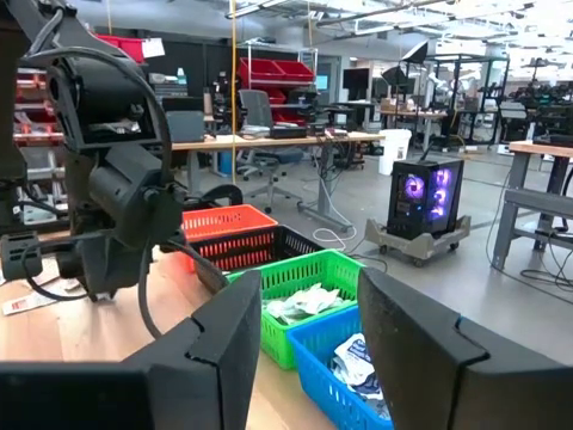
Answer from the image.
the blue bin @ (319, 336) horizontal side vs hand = right
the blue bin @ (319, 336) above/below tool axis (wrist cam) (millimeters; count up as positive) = -155
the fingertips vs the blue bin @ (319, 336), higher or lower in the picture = higher
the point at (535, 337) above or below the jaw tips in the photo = below
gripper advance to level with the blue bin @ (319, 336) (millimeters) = 178
